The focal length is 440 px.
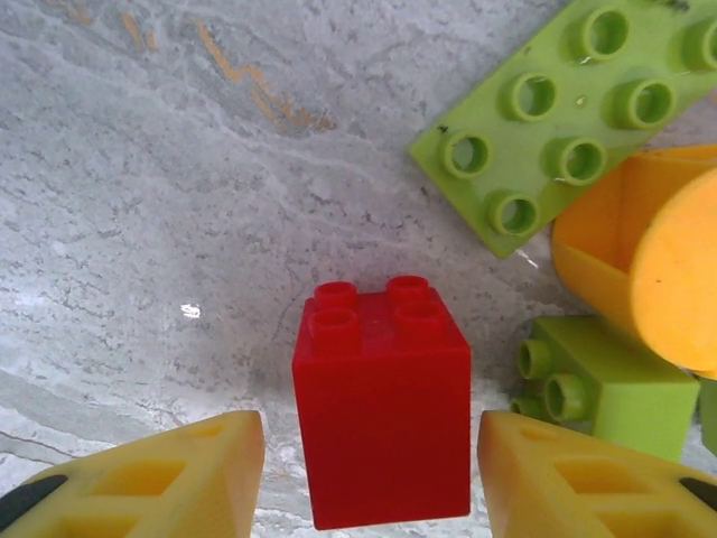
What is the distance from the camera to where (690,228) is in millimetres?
72

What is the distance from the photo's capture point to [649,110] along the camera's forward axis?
0.086 m

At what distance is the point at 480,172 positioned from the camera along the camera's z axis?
8.6 cm

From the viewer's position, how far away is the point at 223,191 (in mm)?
97

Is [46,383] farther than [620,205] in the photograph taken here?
Yes

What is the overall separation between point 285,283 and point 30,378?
6.9cm

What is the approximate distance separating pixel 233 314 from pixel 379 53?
67mm

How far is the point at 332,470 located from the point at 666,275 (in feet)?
0.225

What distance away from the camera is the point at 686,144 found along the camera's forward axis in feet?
0.324

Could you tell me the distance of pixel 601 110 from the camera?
0.283ft

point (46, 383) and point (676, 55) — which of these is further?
point (46, 383)

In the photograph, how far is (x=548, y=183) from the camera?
0.090 meters

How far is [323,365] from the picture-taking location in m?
0.075

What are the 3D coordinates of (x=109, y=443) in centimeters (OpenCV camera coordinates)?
(-6.7, 4.6, 11.5)

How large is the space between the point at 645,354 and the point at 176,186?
10.6cm

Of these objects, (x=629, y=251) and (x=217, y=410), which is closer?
(x=629, y=251)

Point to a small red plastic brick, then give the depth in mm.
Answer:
(381, 416), 79 mm

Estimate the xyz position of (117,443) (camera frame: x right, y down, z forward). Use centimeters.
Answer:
(-6.5, 4.6, 11.5)
